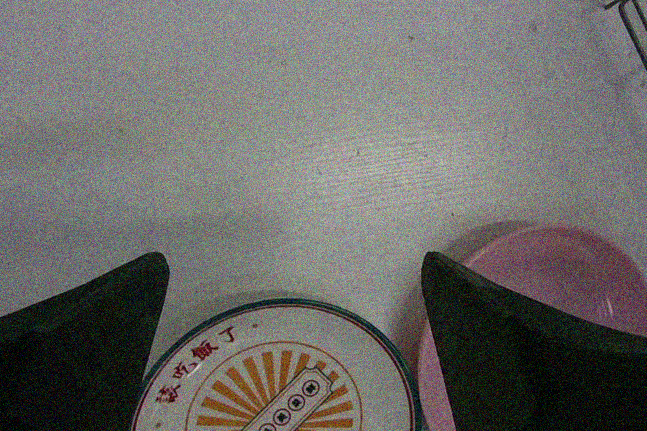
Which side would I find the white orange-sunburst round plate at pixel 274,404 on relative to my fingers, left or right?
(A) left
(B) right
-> (A) left
